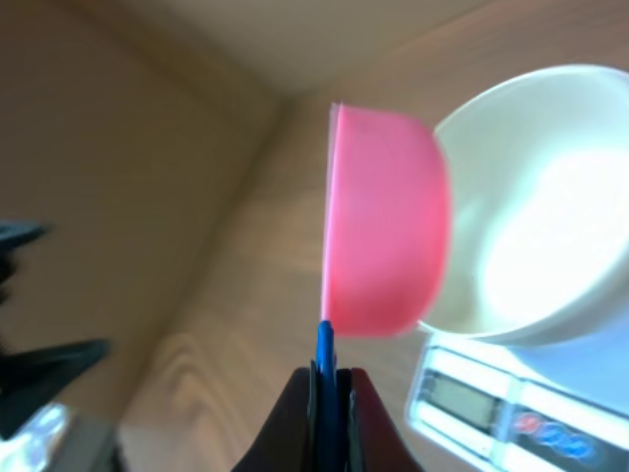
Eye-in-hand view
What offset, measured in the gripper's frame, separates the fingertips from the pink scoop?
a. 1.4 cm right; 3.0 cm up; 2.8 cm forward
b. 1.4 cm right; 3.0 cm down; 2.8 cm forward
a.
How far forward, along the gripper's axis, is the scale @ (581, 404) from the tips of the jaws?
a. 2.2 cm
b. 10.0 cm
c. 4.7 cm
b.
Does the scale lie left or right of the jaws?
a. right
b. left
a.
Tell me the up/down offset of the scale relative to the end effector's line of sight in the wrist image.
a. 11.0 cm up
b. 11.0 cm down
b.
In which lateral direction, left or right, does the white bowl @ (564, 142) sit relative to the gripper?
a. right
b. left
a.
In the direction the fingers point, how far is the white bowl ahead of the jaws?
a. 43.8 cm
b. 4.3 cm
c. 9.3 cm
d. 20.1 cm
d.
